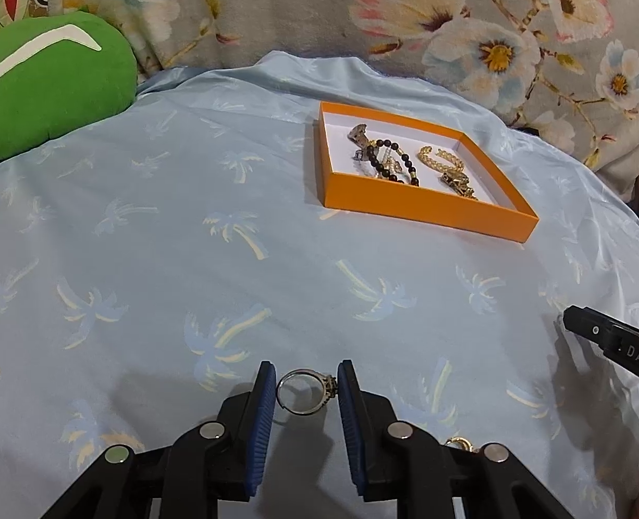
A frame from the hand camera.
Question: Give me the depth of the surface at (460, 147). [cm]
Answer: 40.4 centimeters

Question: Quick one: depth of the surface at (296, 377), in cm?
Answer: 13.8 centimeters

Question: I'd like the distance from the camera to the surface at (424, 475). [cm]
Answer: 5.5 centimeters

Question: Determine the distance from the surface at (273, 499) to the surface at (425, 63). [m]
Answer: 0.599 meters

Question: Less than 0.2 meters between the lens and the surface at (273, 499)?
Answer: Yep

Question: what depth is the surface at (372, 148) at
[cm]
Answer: 30.3 centimeters

